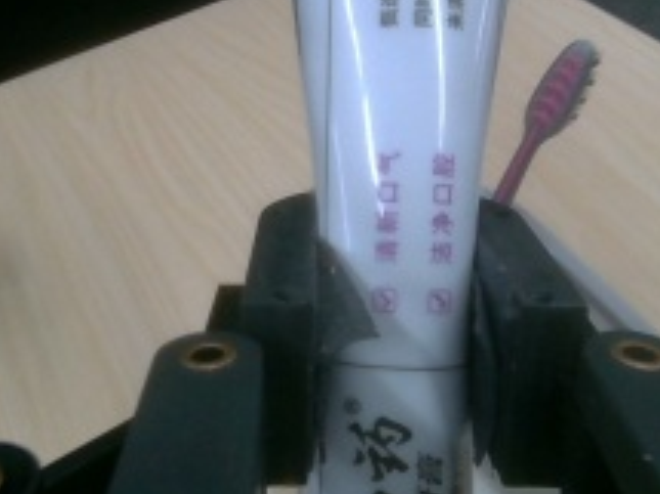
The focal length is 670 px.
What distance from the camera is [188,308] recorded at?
1.124ft

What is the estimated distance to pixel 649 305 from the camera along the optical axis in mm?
326

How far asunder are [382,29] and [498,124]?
1.156ft

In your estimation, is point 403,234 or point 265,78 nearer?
point 403,234

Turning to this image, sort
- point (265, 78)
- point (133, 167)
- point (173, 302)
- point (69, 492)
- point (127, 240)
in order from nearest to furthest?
point (69, 492), point (173, 302), point (127, 240), point (133, 167), point (265, 78)

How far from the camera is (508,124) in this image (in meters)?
0.410

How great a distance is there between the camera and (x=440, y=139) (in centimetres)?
7.7

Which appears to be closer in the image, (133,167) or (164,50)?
(133,167)

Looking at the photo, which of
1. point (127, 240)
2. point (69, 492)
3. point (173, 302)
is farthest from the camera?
point (127, 240)

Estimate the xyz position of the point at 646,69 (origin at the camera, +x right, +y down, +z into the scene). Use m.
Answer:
(0.209, -0.118, 0.436)

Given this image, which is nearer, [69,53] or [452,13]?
[452,13]

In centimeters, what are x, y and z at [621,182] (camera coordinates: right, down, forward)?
(16.4, -3.7, 37.5)

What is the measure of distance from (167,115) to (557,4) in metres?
0.295

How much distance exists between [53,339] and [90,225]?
7.3 cm

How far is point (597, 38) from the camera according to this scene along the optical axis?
45.9 cm

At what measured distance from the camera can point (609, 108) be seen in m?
0.414

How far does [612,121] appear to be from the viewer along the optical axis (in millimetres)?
406

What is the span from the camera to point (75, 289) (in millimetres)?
354

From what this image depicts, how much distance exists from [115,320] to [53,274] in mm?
50

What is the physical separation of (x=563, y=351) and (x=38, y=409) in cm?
29.7

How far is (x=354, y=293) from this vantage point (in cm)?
8.0

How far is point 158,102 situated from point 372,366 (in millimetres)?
399

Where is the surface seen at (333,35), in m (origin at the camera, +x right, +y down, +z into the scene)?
(0.000, -0.025, 0.078)
